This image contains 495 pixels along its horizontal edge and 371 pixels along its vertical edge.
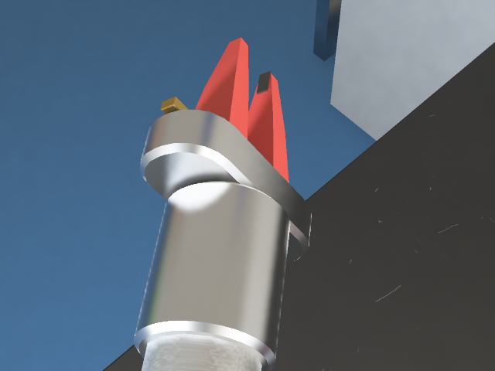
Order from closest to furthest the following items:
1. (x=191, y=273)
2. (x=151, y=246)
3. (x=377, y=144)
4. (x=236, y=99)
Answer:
(x=191, y=273), (x=236, y=99), (x=377, y=144), (x=151, y=246)

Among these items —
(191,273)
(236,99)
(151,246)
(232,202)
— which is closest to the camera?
(191,273)

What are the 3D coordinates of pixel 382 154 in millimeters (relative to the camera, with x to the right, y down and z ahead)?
(137, -31, 713)

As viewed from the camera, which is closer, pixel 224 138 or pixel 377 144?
pixel 224 138

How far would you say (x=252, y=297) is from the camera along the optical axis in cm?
30.5

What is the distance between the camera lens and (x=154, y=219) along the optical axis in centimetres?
160.4

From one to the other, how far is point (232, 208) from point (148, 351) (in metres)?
0.074

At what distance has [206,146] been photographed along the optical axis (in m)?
0.323

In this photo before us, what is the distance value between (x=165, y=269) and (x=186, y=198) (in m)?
0.038

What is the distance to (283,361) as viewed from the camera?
60.9 centimetres

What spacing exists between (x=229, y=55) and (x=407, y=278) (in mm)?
329

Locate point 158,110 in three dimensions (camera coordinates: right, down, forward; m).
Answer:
(-0.221, -0.186, 1.761)

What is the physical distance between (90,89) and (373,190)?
1.255m

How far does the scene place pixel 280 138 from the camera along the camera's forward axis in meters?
0.403

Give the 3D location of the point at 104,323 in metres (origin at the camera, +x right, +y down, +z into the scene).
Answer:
(-0.299, 0.290, 1.480)

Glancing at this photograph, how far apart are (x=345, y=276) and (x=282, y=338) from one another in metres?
0.083

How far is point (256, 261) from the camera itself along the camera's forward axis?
1.033 ft

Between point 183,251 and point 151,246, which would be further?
point 151,246

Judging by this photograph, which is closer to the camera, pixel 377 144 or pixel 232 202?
pixel 232 202

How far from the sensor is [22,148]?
5.632 ft

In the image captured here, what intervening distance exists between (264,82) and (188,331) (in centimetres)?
18.6

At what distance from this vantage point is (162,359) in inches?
11.52

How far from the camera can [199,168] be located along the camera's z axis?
33.1 centimetres
